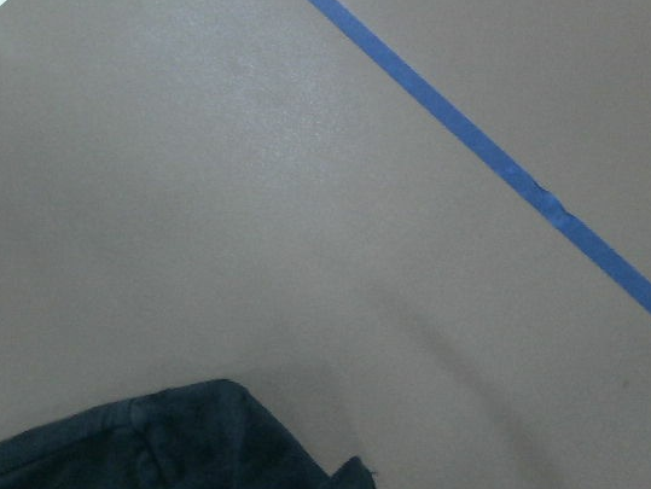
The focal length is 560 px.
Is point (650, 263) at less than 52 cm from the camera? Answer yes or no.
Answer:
yes
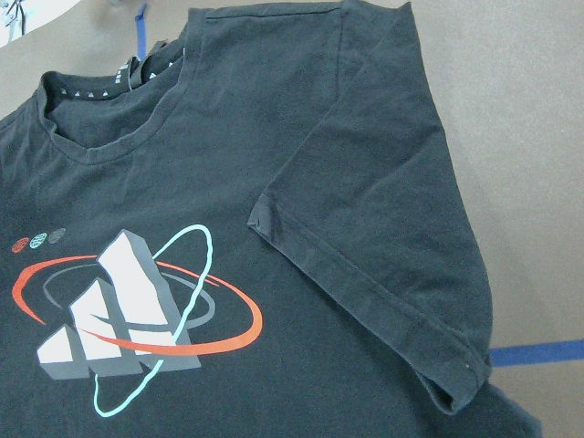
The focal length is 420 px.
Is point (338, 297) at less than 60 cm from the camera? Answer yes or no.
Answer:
yes
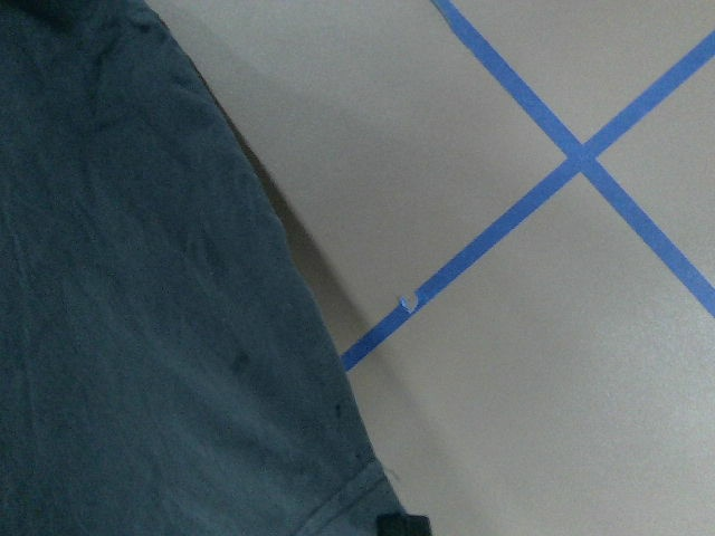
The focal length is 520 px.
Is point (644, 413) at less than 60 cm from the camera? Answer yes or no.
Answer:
yes
